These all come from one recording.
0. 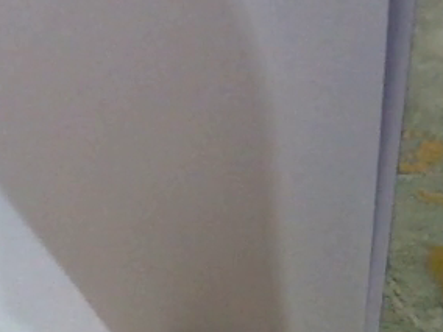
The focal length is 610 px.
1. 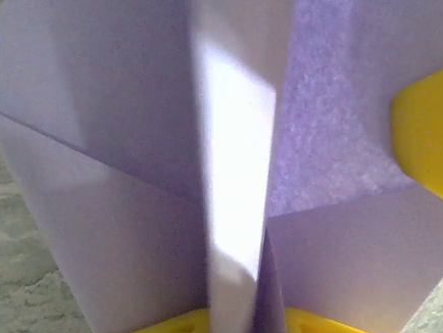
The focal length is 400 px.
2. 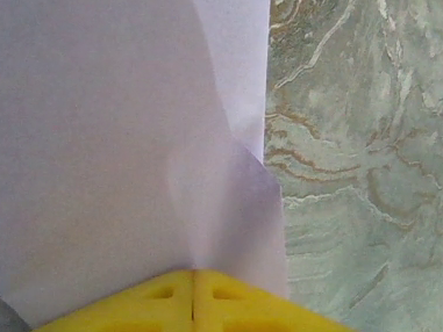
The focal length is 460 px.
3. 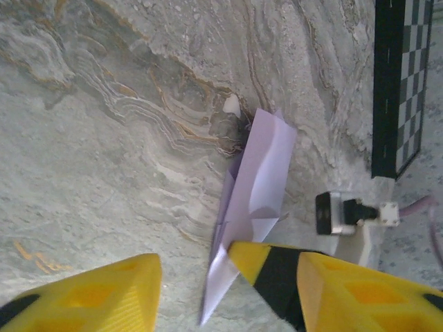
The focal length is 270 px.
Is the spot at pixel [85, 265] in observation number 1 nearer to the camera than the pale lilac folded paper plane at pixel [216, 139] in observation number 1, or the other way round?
The pale lilac folded paper plane at pixel [216, 139] in observation number 1 is closer.
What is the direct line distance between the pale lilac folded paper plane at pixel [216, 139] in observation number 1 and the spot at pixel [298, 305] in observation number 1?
1.9 inches
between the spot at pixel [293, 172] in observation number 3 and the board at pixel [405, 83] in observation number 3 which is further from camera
The board at pixel [405, 83] in observation number 3, I'd say.
